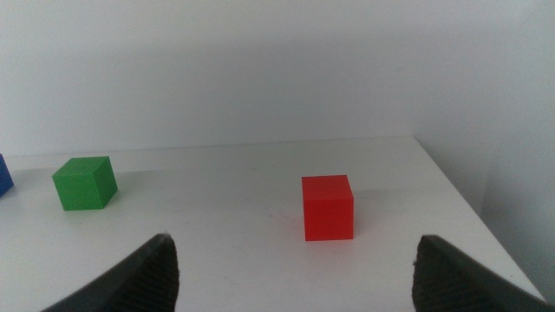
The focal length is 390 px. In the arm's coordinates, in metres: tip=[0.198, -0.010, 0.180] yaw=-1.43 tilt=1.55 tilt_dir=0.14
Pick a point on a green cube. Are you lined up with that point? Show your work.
Green cube: at (83, 178)
Where the gripper would land if lowered vertically: below the image
Error right in the image ≈ -0.251 m
Error up in the image ≈ 0.334 m
Image right, in the arm's axes = (cos(yaw), sin(yaw)) = (cos(-1.43), sin(-1.43)) = (0.140, -0.990)
Image up, in the arm's axes = (-sin(yaw), cos(yaw)) = (0.990, 0.140)
Move = error right * image right + error up * image up = -0.251 * (0.140, -0.990) + 0.334 * (0.990, 0.140) = (0.296, 0.295) m
Goal = tip + move = (0.198, -0.010) + (0.296, 0.295) = (0.494, 0.285) m
Length of the move = sqrt(0.296^2 + 0.295^2) = 0.418 m
Lined up (within 0.02 m)? 0.418 >= 0.02, so no
